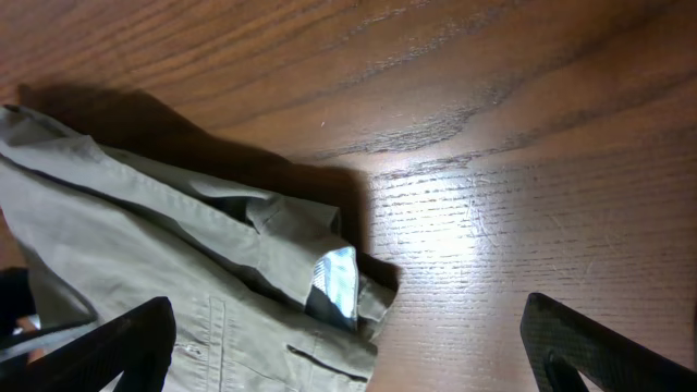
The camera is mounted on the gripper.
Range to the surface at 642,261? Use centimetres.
About 15.2cm
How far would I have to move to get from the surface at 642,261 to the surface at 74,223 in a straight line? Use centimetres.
About 31.6cm
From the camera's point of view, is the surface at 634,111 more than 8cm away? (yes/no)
Yes
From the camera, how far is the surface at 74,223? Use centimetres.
About 22.9cm
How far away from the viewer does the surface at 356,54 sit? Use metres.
About 0.150m
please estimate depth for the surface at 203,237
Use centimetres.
About 20.5cm
